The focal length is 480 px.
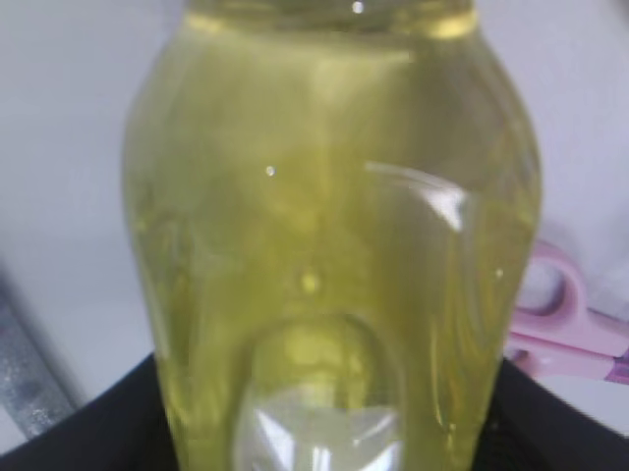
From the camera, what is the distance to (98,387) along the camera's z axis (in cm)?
14.6

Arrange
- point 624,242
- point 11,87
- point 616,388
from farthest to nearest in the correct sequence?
point 616,388, point 624,242, point 11,87

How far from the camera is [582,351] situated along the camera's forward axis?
0.445ft

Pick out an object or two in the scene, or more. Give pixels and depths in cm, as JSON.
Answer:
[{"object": "pink handle", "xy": [565, 314], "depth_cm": 13.2}]

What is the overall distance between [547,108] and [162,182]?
3.54 inches

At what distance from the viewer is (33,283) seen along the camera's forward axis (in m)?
0.128

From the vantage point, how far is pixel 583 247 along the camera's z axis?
12.5 centimetres

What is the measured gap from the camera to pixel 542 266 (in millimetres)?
127

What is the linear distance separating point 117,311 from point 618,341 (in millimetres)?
137

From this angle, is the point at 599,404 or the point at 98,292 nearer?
the point at 98,292

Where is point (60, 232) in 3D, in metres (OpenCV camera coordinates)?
(-0.063, 0.003, 0.120)

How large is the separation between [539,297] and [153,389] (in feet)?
0.331

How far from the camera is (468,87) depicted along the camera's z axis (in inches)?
4.19

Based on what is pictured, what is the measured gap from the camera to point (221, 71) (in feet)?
0.352

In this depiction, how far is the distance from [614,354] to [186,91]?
0.436ft

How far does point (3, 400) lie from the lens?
0.433 feet

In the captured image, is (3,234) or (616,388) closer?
(3,234)

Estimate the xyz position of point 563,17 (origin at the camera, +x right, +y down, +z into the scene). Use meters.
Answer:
(0.050, -0.041, 0.099)
